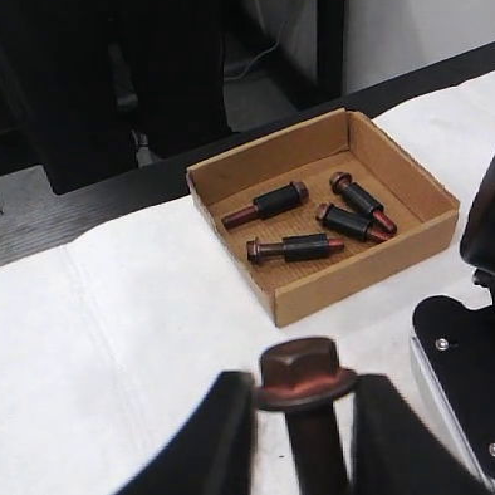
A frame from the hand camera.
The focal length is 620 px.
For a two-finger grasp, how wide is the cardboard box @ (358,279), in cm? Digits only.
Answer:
16.5
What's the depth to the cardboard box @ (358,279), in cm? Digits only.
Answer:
43.4
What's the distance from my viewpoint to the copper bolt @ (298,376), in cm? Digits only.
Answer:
11.8
